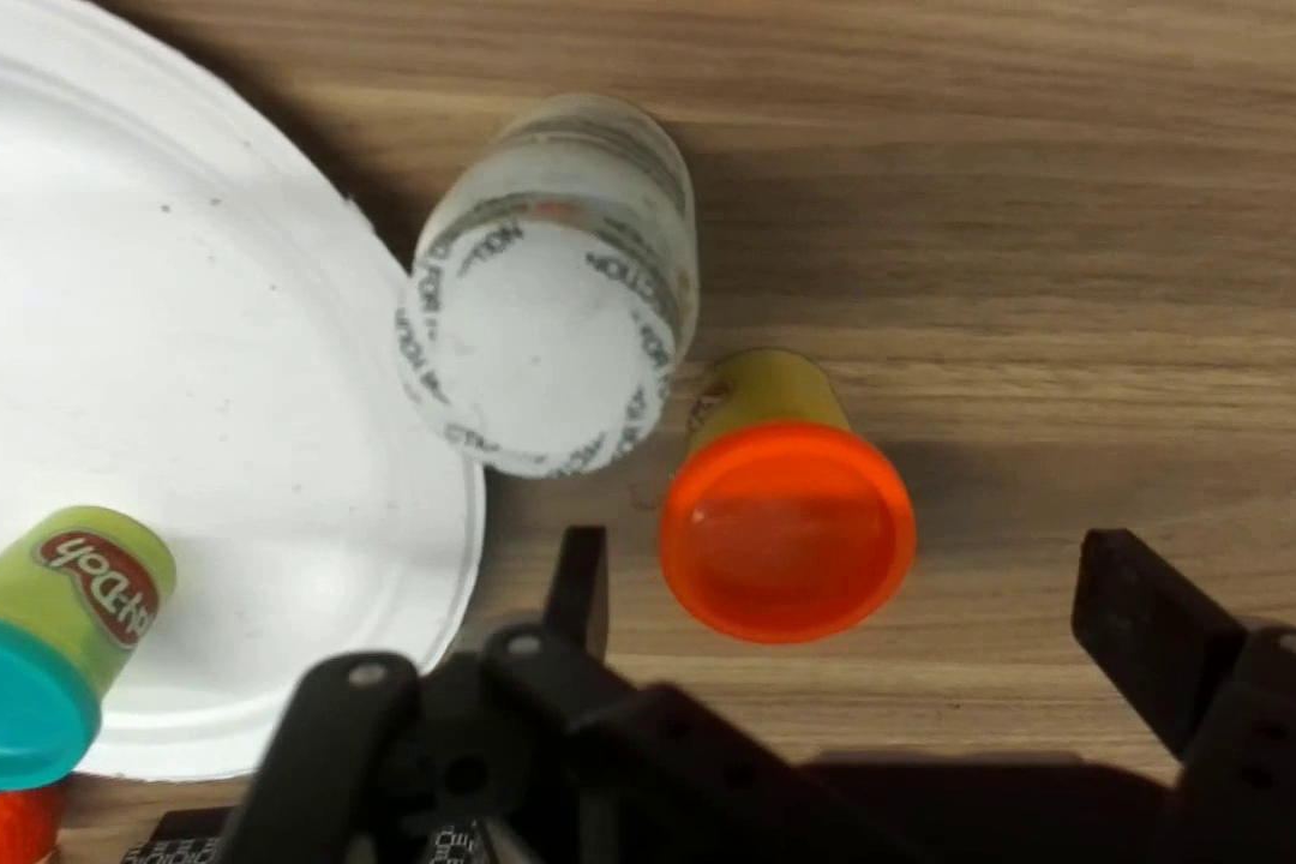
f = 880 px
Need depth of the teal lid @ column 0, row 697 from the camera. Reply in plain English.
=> The distance from the camera to the teal lid @ column 0, row 697 is 199 millimeters.
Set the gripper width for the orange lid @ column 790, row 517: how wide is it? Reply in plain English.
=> For the orange lid @ column 790, row 517, the width is 50 millimeters.
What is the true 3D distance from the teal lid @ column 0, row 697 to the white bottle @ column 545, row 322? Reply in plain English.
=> The direct distance between the teal lid @ column 0, row 697 and the white bottle @ column 545, row 322 works out to 173 millimeters.
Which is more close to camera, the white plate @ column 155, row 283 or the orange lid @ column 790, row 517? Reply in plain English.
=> Of the white plate @ column 155, row 283 and the orange lid @ column 790, row 517, the camera is closer to the orange lid.
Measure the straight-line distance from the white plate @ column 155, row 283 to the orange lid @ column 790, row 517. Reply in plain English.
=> The direct distance between the white plate @ column 155, row 283 and the orange lid @ column 790, row 517 works out to 154 millimeters.
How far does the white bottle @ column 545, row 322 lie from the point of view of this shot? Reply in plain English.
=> From the lens, the white bottle @ column 545, row 322 is about 120 millimeters away.
